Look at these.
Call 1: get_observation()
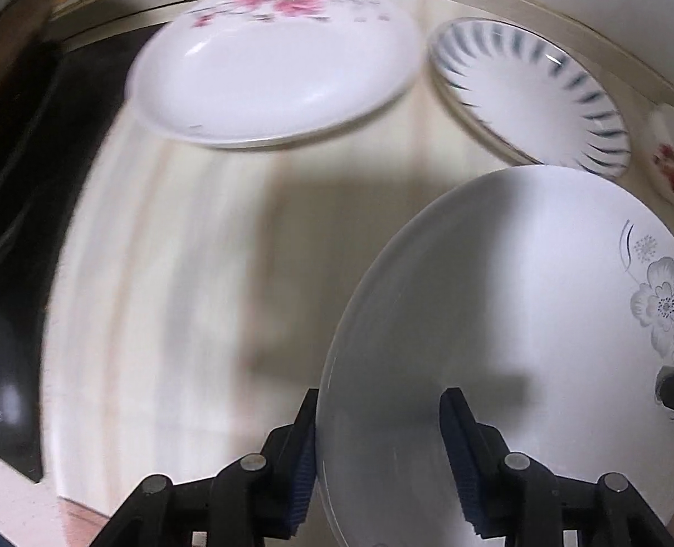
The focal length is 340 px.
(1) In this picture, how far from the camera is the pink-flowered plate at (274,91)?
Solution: ~26.9 cm
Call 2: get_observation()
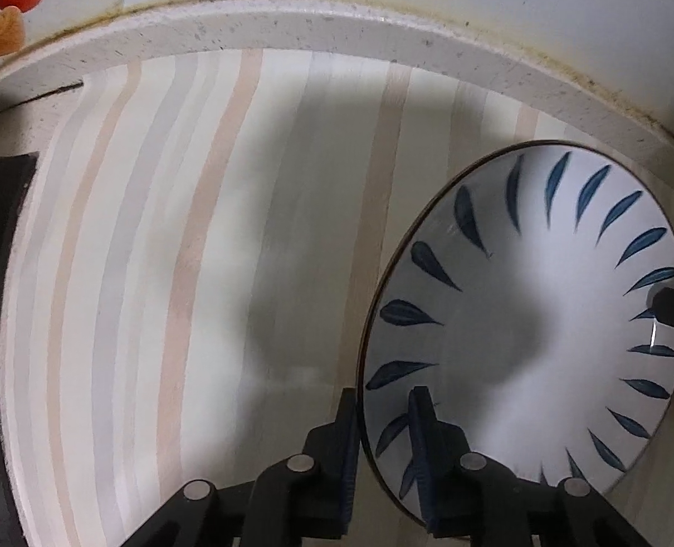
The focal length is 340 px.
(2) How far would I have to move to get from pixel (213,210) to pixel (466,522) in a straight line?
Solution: ~17.1 cm
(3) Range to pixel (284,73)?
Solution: ~18.6 cm
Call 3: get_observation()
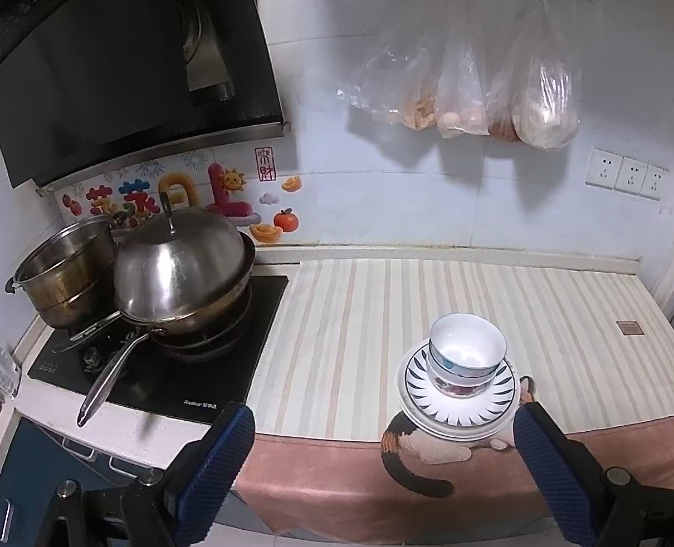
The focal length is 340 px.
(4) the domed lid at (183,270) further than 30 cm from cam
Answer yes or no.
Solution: yes
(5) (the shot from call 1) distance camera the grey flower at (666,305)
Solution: ~11.5 cm
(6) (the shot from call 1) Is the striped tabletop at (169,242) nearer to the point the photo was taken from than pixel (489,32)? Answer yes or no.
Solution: yes
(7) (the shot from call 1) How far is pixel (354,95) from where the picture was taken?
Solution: ~26.8 cm
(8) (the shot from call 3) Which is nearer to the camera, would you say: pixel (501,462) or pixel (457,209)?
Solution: pixel (501,462)
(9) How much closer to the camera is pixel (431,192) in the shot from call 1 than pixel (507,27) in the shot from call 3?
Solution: 20.9 cm
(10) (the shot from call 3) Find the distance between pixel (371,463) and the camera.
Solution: ~43.7 cm
